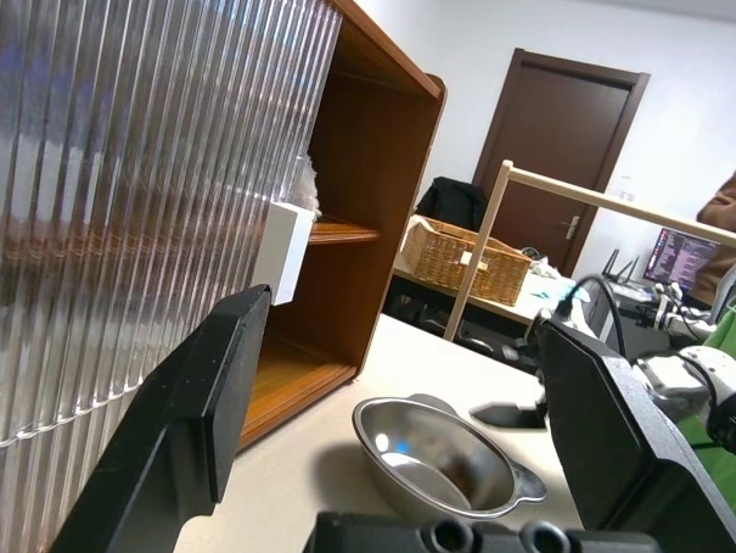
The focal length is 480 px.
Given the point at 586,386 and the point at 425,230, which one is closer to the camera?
the point at 586,386

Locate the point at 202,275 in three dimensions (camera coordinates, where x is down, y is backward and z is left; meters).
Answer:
(0.000, -0.238, 0.082)

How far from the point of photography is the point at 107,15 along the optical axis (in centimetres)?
15.3

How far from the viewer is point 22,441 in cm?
18.0

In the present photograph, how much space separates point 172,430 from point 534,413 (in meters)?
0.501

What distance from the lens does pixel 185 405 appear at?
0.072m

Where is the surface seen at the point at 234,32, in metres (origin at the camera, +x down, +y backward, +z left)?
(-0.103, -0.201, 0.056)

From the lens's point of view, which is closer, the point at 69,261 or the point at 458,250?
the point at 69,261

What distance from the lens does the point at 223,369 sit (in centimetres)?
7.8

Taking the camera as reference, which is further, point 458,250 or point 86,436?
point 458,250

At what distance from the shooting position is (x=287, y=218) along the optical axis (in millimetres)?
267

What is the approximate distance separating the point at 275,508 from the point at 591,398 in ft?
0.908

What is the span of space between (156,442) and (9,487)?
0.542 feet

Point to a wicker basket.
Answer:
(468,261)

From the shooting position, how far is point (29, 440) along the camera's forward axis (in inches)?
7.17

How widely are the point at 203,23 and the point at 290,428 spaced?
1.034ft

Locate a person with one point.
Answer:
[735, 204]

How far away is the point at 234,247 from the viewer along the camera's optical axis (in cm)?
25.3

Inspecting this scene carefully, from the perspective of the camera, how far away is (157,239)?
206mm
